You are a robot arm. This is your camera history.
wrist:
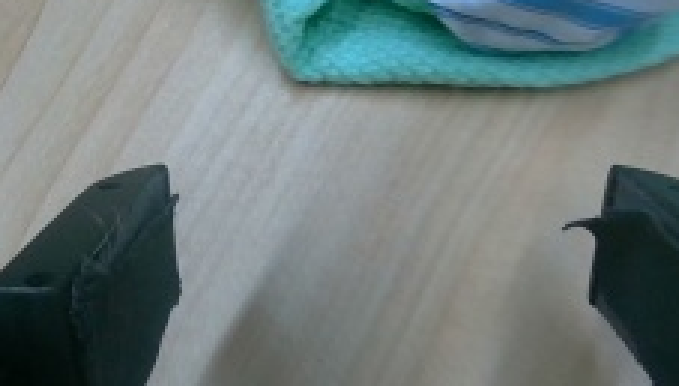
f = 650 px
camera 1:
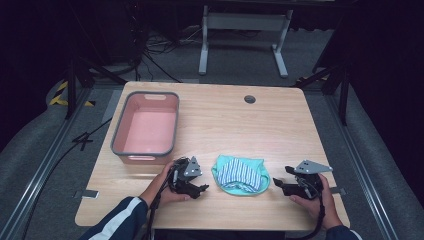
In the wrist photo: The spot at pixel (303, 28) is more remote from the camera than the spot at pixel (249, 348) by 0.023 meters.
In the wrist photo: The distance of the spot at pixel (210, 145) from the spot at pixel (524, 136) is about 0.064 meters.
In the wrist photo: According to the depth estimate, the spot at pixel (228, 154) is 0.134 meters from the camera.
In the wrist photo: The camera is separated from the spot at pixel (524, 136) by 0.130 meters.
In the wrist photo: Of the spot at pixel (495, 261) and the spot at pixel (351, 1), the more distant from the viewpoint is the spot at pixel (351, 1).
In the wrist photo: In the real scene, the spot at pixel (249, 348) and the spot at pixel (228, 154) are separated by 0.041 meters, point to point.
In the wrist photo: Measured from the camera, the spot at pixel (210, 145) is 0.135 meters away.
